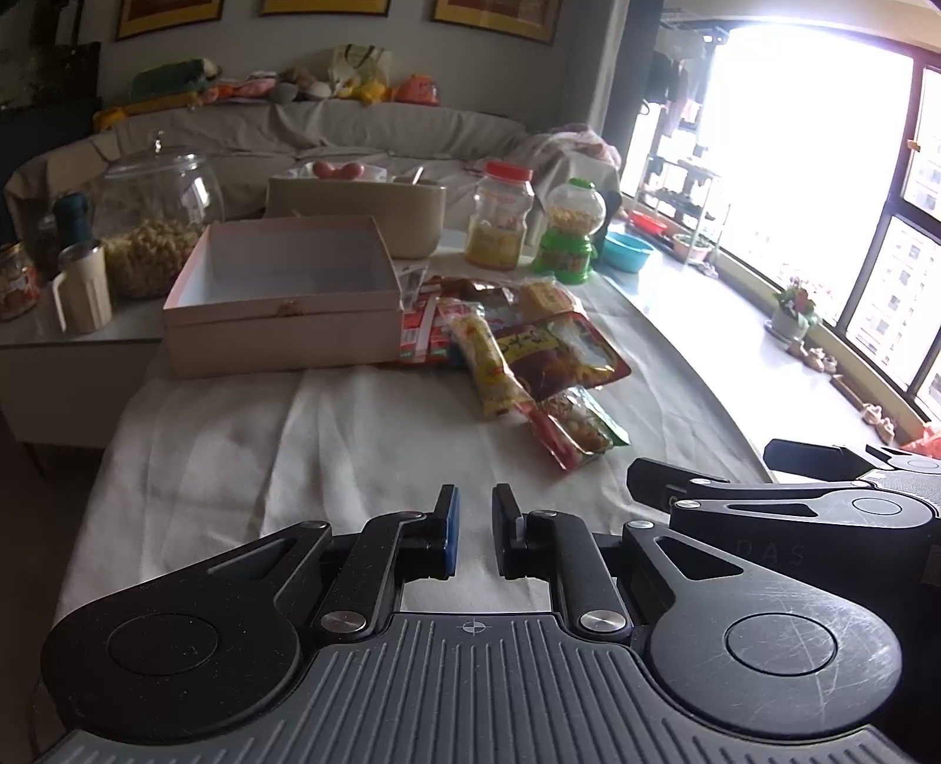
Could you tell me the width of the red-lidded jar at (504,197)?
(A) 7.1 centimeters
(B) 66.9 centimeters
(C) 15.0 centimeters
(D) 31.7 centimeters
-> (A) 7.1 centimeters
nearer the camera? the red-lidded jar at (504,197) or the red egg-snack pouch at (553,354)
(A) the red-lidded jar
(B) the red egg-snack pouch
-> (B) the red egg-snack pouch
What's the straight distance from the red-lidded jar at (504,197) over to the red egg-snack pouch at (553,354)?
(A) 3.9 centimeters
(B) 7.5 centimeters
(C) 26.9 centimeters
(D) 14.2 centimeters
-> (C) 26.9 centimeters
